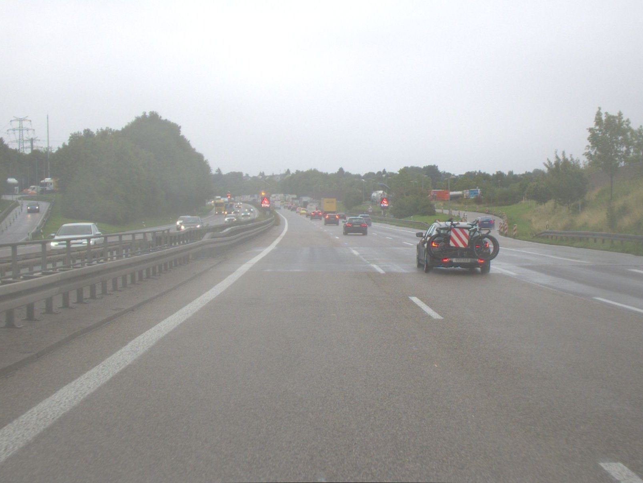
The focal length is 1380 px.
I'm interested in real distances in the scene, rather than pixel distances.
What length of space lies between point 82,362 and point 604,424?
20.3 feet

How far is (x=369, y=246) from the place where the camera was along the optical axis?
119 feet

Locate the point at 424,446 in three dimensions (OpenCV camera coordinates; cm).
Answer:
(70, 138, 937)

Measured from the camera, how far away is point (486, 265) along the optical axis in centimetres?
3638

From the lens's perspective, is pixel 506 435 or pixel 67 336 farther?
pixel 67 336

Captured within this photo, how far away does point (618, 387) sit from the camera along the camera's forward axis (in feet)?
42.3

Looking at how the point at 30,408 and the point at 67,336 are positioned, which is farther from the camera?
the point at 67,336

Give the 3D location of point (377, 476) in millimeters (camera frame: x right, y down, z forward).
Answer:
(337, 1396, 8244)

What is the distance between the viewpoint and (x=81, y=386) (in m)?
12.4

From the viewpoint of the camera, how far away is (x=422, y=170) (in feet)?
120

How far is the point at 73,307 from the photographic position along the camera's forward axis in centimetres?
2170

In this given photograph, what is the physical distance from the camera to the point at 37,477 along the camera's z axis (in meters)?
8.26

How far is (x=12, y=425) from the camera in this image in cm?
1021

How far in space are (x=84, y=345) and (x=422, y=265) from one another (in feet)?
68.7

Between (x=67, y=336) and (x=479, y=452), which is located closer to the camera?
(x=479, y=452)

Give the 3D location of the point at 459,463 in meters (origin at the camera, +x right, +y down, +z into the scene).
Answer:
(0.89, 1.42, 8.84)

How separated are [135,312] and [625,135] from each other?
6071 cm

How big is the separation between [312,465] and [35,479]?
170 centimetres

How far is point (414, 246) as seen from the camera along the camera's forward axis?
36498mm

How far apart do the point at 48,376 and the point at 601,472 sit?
6560 millimetres

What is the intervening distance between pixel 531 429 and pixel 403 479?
227cm

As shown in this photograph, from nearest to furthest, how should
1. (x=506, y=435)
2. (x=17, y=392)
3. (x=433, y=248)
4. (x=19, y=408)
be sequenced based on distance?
(x=506, y=435)
(x=19, y=408)
(x=17, y=392)
(x=433, y=248)

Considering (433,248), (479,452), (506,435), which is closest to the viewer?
(479,452)
